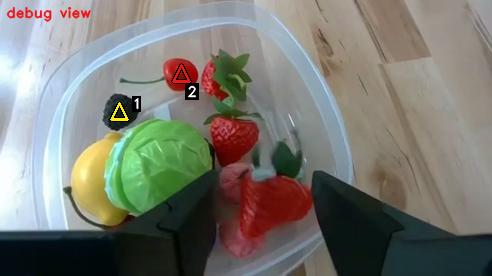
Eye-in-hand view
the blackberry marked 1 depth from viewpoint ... 176 mm
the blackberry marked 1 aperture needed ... 23 mm
